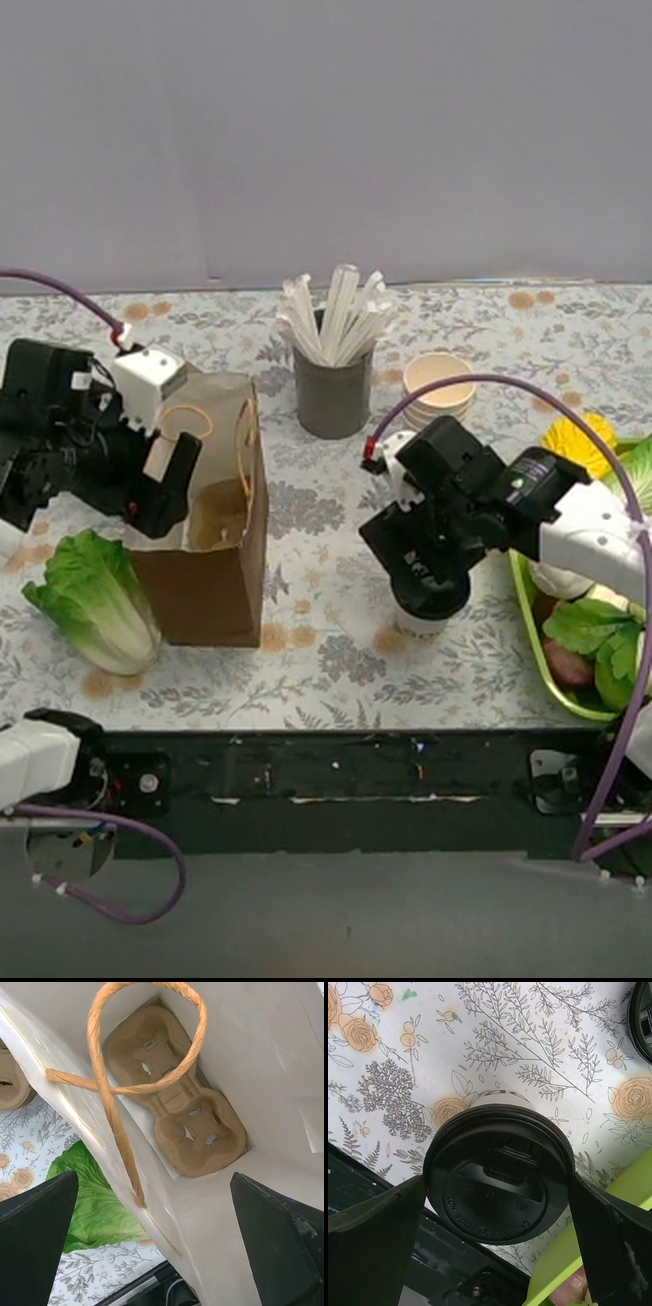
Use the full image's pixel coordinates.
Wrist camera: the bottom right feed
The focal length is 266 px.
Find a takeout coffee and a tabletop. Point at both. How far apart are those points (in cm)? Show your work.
Takeout coffee: at (485, 1211), depth: about 15.7 cm
Tabletop: at (520, 1050), depth: about 22.8 cm
Gap across the image: about 12.4 cm
Depth gap = 22.8 - 15.7 = 7.1 cm
Straight-line distance = sqrt(gap across the image^2 + depth gap^2) = sqrt(12.4^2 + 7.1^2) = 14.3 cm
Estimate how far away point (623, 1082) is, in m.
0.235
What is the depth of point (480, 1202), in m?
0.154
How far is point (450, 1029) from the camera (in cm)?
22.4
